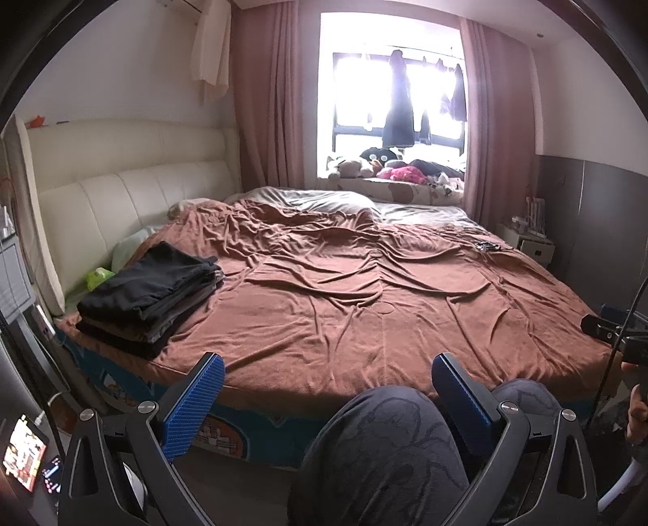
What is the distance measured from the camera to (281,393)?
13.52 inches

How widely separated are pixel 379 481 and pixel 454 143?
9.191ft

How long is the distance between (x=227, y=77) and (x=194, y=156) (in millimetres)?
610

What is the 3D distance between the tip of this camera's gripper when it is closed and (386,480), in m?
0.178

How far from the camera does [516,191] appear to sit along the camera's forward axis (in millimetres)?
1453

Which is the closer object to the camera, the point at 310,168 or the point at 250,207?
the point at 250,207

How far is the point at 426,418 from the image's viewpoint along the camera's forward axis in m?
0.238

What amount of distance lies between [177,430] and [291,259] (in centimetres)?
76.4

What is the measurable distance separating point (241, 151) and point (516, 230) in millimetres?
2131

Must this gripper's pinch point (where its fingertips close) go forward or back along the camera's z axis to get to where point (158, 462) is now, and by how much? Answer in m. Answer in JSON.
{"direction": "back", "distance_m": 0.088}

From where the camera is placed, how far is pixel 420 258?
82.5 centimetres

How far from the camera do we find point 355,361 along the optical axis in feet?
1.318

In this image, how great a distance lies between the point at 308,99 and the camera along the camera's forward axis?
4.948 feet

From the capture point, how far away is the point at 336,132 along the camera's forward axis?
86.07 inches

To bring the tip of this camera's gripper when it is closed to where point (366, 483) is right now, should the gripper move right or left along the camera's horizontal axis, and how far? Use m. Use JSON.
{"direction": "right", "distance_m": 0.041}

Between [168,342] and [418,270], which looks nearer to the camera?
[168,342]

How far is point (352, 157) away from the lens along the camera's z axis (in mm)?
1781

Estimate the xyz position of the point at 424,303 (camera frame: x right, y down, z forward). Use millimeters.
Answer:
(240, 54, 572)

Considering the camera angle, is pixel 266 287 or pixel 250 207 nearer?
pixel 266 287

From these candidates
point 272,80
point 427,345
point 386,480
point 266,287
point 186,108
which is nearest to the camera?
point 386,480

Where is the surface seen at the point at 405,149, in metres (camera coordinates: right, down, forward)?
(0.777, -1.271, 2.098)

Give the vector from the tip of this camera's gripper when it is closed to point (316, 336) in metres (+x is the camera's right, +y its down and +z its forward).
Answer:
(-0.017, 0.070, 0.335)

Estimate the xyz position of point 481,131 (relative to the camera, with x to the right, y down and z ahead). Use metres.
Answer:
(1.143, -1.098, 1.321)

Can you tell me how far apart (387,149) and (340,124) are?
532 mm

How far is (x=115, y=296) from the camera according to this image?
36.9 cm

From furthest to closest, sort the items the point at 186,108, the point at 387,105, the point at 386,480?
the point at 387,105 → the point at 186,108 → the point at 386,480

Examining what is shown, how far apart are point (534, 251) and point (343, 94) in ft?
7.035
